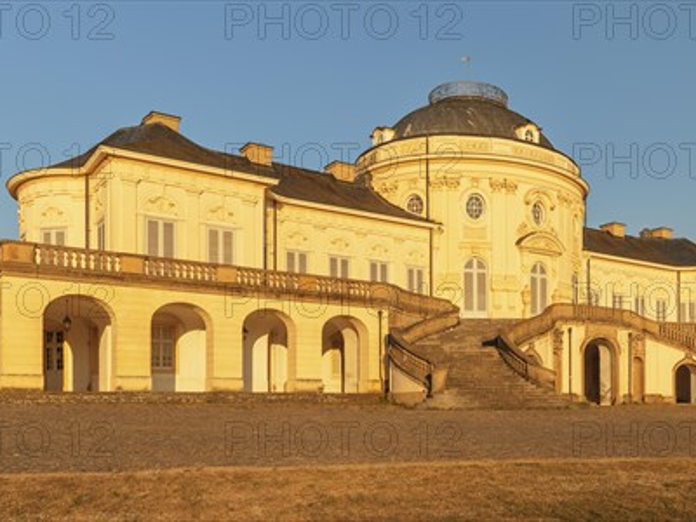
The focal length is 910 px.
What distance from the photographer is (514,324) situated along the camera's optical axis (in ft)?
113

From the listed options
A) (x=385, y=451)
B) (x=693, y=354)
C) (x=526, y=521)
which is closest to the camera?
(x=526, y=521)

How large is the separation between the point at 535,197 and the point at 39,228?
22900 mm

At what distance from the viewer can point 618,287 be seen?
177 ft

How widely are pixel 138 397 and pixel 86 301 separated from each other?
446 cm

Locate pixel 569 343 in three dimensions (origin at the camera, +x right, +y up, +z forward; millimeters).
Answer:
(8932, -3329, 36338)

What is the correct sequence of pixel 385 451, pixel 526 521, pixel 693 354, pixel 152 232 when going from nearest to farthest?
1. pixel 526 521
2. pixel 385 451
3. pixel 152 232
4. pixel 693 354

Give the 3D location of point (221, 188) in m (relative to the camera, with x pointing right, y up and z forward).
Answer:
(-4.62, 2.65, 33.75)

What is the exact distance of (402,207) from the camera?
1760 inches

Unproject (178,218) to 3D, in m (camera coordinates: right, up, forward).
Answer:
(-6.01, 1.51, 32.73)

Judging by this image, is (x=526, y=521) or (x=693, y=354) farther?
(x=693, y=354)

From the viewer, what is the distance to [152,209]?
105 feet

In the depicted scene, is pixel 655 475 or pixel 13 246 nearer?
pixel 655 475

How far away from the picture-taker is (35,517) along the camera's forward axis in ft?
29.4

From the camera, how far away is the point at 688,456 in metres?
14.0

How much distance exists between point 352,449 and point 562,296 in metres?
33.0

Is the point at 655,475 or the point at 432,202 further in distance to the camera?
the point at 432,202

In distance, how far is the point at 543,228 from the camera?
1759 inches

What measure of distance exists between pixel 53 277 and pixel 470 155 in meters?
22.8

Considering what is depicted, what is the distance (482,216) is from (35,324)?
2372 centimetres

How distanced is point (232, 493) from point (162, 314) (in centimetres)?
2170

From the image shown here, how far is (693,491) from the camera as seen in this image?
11.0m

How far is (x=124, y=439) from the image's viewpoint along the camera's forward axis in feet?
49.9
